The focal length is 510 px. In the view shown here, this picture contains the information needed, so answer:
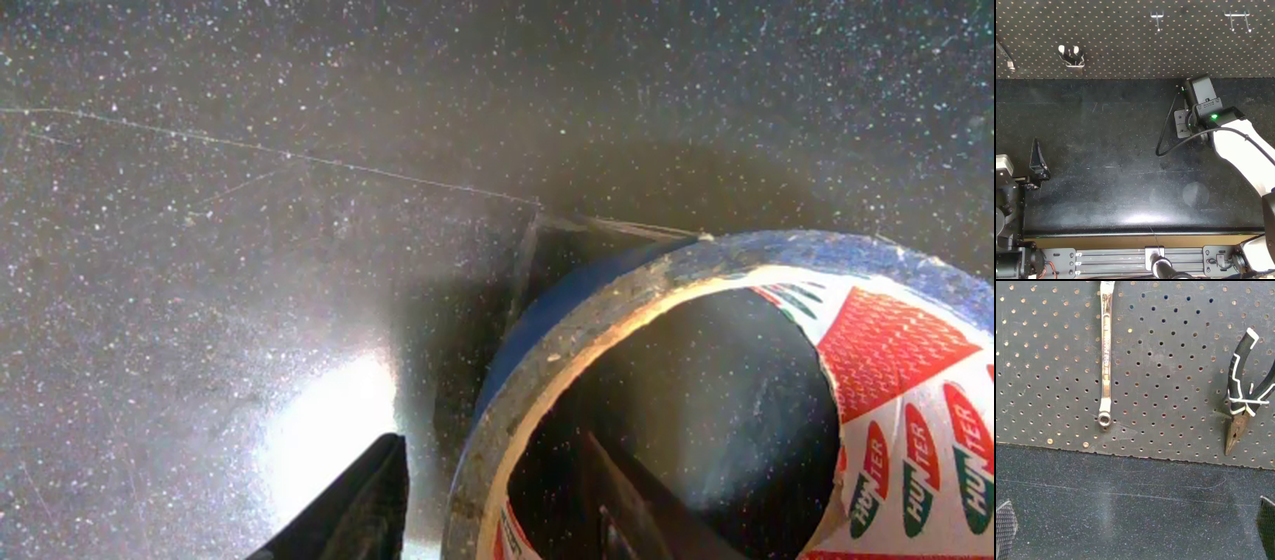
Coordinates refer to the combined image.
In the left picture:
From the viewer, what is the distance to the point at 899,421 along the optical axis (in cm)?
9.1

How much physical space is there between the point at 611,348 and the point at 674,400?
18 millimetres

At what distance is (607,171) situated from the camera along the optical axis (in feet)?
0.374

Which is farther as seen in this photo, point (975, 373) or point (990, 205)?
point (990, 205)

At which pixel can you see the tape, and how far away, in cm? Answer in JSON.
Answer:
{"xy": [596, 303], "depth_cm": 6.5}

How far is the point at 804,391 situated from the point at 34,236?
0.183 meters

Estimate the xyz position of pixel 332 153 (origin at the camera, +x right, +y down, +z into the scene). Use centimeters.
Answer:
(-3.7, -3.0, 11.7)

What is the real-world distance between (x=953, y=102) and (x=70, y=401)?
213mm

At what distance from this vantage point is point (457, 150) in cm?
11.5

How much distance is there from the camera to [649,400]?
115mm

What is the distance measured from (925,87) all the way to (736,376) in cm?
7.5

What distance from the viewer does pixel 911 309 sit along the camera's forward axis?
0.222 ft

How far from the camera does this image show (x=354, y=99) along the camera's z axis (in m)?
0.116

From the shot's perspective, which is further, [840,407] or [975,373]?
[840,407]

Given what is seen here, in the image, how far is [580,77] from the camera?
0.373 feet

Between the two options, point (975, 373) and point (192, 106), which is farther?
point (192, 106)

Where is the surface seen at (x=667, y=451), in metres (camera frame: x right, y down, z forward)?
(0.040, 0.038, 0.115)

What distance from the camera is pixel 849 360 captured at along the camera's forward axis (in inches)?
3.90
